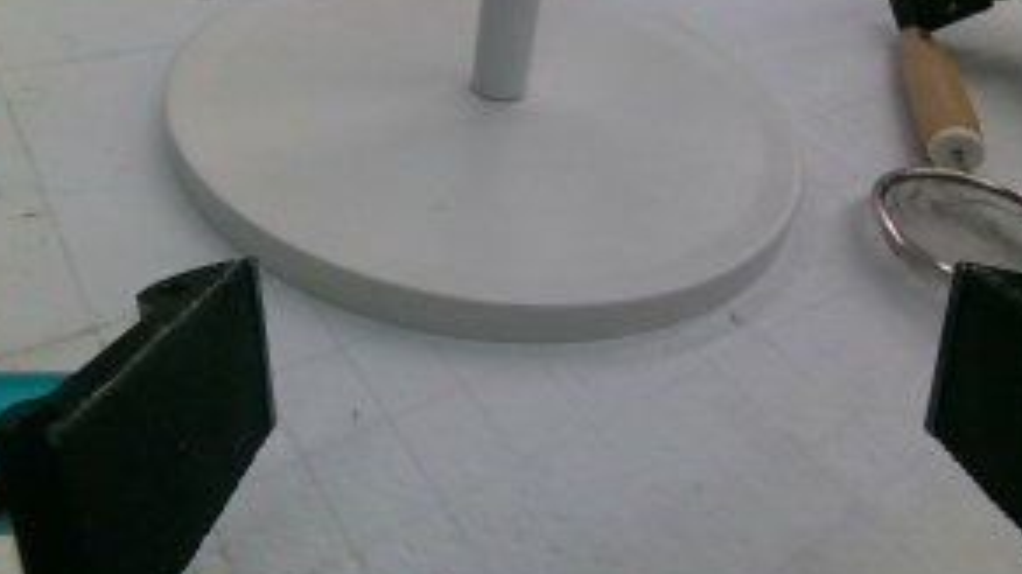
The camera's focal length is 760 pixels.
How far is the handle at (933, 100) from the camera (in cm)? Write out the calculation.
Physical size ~ 2.2 cm
Opposite edges: (911, 110), (963, 88)
Size in the image = sqrt((963 - 911)**2 + (110 - 88)**2) = 56 px
Distance = focal length * physical size / size in the image = 760 * 2.2 / 56 = 29.9 cm
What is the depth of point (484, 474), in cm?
16.3
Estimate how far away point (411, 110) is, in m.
0.246
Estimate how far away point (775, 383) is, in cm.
19.6
